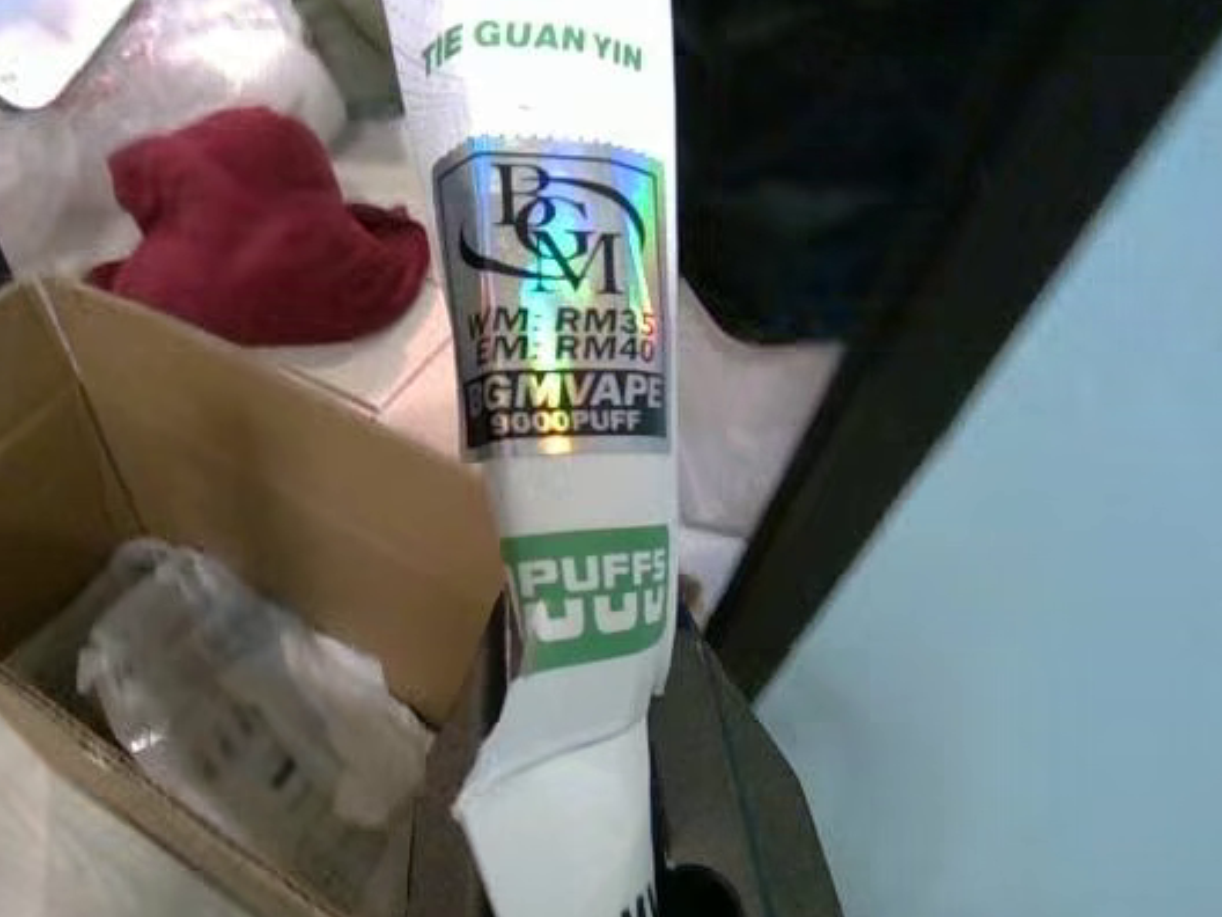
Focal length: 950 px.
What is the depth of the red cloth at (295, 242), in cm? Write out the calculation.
Physical span ≈ 35.9 cm
Edges: (109, 167), (416, 292)
Span in pixels = √((416 - 109)² + (292 - 167)²) = 331 px
Depth = focal length × physical span / span in pixels = 950 × 35.9 / 331 = 103.0 cm
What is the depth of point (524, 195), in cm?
6.6
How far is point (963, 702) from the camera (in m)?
0.252
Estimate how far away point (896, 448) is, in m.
0.211
